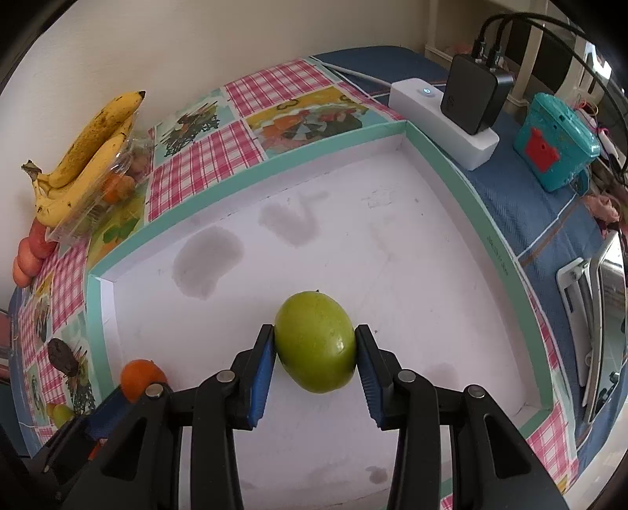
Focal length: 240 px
Prompt: Compared with the green fruit @ x=314, y=337, is the charger @ x=476, y=92 further right or left in the photo?
Response: Right

Prompt: If the robot picked up the green fruit @ x=314, y=337 and carried it over to the charger @ x=476, y=92, would it move up or down in the image?
Response: Up

Prompt: Check this for me: is the green fruit @ x=314, y=337 wider than 2 centimetres? (Y/N)
Response: Y

